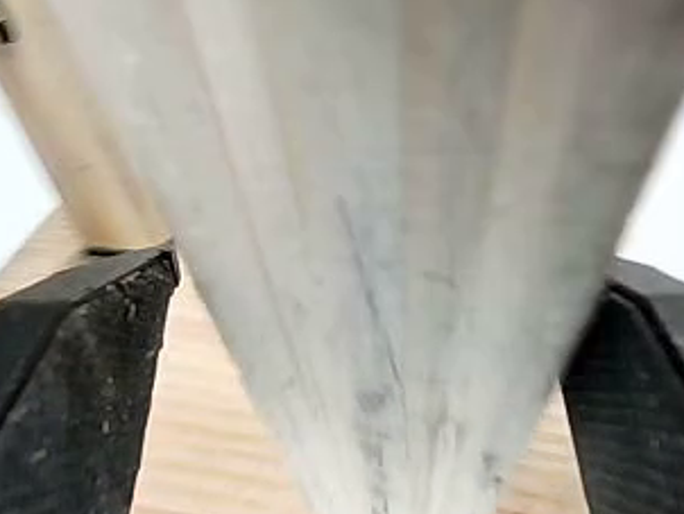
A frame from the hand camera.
How much more distant from the viewpoint is point (395, 503) than point (678, 336)?
Approx. 4.6 cm
Kindly provide the distance between point (671, 379) and point (121, 508).
Approx. 6.3 cm
What is the distance between the camera and point (121, 508)?
Approx. 8.4 cm
Compute the norm of the vector from point (678, 336) to point (626, 358).
Approx. 0.7 cm
What's the z-distance of point (626, 358) from the camera?
Approx. 7.2 cm
Say how far point (395, 503) is from point (254, 293).
Approx. 5.6 cm
